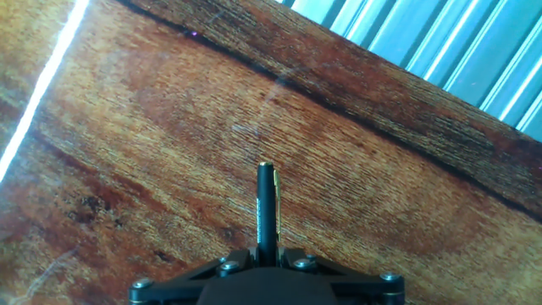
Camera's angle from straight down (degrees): 11 deg
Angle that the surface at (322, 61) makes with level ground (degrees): 0 deg
